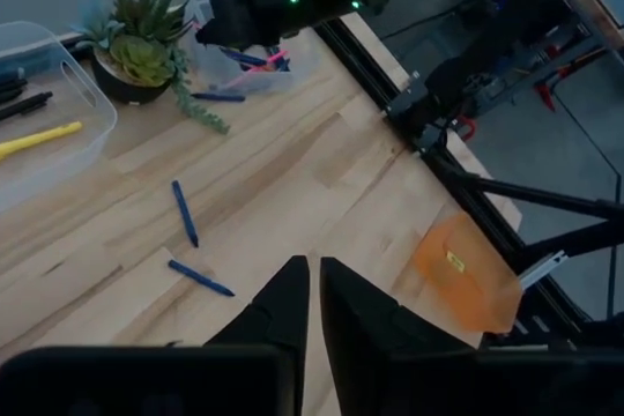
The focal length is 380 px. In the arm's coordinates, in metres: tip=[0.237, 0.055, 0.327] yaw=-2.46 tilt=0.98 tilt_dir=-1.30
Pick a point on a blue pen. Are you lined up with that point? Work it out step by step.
Blue pen: pixel (173, 265)
Going straight down, the gripper lands at: (115, 379)
Offset right in the picture ≈ 0.037 m
Offset up in the picture ≈ 0.123 m
Picture right, in the arm's axes = (cos(yaw), sin(yaw)) = (cos(-2.46), sin(-2.46)) = (-0.777, -0.630)
Picture up, in the arm's axes = (-sin(yaw), cos(yaw)) = (0.630, -0.777)
Move = offset right × picture right + offset up × picture up = 0.037 × (-0.777, -0.630) + 0.123 × (0.630, -0.777) = (0.049, -0.119) m
Target = tip + move = (0.237, 0.055) + (0.049, -0.119) = (0.286, -0.064) m
Distance to move = √(0.049² + (-0.119)²) = 0.129 m
Lined up (within 0.02 m)? 0.129 ≥ 0.02, so no
